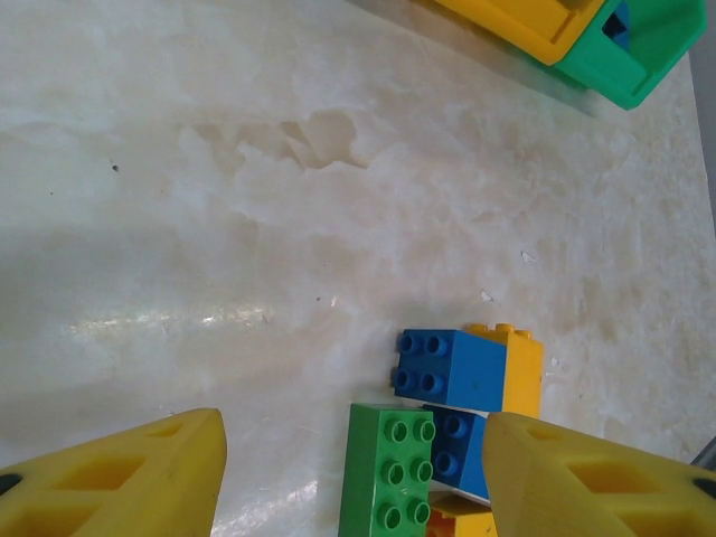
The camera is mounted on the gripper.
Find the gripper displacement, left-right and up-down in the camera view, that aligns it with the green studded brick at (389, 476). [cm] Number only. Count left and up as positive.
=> (-1.4, -7.4)
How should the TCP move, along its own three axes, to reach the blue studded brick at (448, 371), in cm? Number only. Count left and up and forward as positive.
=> (-3.9, -4.6, 7.8)
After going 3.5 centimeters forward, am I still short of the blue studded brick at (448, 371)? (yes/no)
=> yes
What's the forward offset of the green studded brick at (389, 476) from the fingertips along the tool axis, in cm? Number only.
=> 5.0
